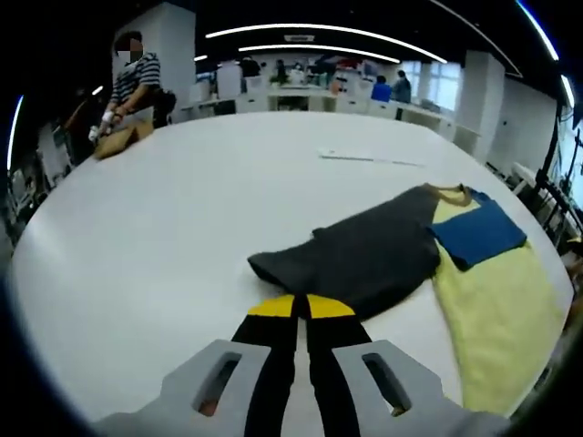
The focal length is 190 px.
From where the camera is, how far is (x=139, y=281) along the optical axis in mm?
161

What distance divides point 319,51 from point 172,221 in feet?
20.73

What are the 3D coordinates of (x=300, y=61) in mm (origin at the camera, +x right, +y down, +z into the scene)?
(12, -4555, 4423)

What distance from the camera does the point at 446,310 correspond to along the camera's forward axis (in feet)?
0.45

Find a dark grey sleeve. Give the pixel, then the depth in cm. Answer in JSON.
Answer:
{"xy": [365, 255], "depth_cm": 19.4}

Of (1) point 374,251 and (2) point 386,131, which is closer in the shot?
(1) point 374,251

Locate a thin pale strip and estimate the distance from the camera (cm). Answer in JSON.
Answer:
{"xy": [369, 158], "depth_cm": 42.2}

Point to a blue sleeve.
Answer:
(477, 236)

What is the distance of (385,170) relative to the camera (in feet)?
1.24

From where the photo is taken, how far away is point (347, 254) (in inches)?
7.70

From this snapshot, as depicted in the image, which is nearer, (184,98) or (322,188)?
(322,188)

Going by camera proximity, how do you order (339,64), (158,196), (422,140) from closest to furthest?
1. (158,196)
2. (422,140)
3. (339,64)

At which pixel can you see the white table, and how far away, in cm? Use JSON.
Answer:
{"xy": [164, 209], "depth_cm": 26.7}

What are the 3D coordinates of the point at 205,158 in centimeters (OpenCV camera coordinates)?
(-23.1, -13.7, 42.1)

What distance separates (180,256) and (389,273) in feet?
0.77

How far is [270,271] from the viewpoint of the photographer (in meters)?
0.16

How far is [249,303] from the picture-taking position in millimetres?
162

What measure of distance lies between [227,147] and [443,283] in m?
0.54

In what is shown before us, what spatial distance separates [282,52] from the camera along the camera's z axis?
4177mm

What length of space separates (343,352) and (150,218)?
0.33 meters

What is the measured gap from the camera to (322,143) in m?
0.49

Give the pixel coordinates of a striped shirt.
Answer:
(132, 73)
